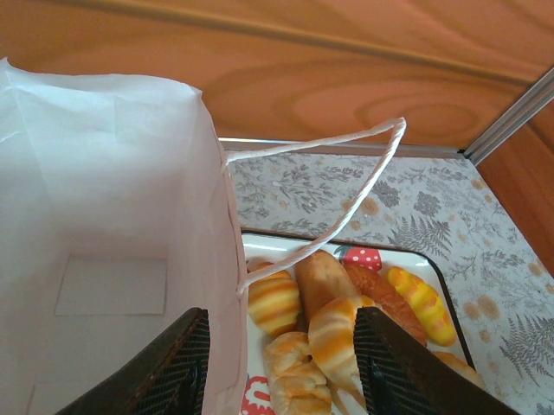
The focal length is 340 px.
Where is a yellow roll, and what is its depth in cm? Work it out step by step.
Location: (424, 303)
Opposite edges: (401, 269), (451, 343)
Apparent size = √((451 - 401)² + (343 - 269)²) = 89 px
Physical size ≈ 11.7 cm
Depth = focal length × physical size / apparent size = 340 × 11.7 / 89 = 44.7 cm
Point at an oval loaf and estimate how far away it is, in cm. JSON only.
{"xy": [325, 277], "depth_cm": 42.3}
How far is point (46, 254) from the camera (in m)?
0.328
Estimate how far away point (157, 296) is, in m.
0.394
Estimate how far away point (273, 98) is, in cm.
56.7
